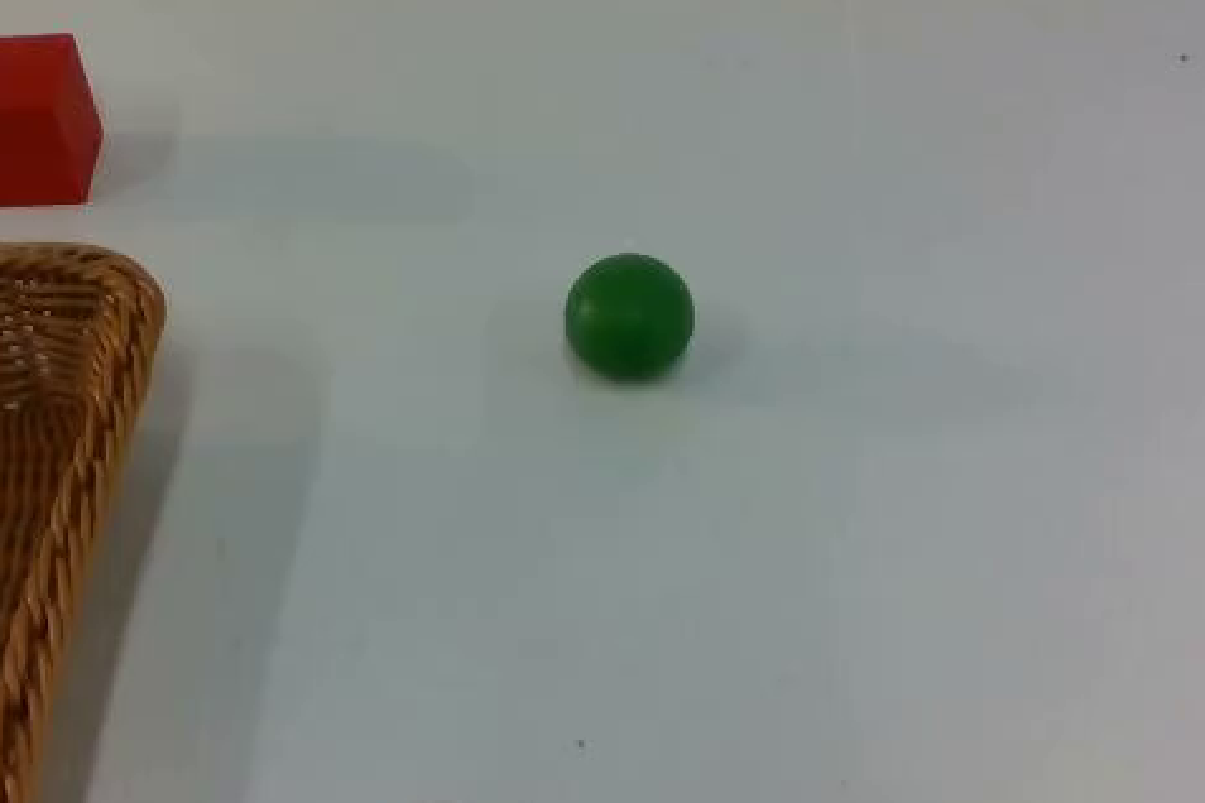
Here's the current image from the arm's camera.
**In the photo, is the green ball right or left of the basket at (102,433)?**
right

**Is the green ball too wide to fit in a gripper that opens to 3 centimeters?**
yes

**left or right: which way does the green ball go to reach the red cube at (18,117)?**
left

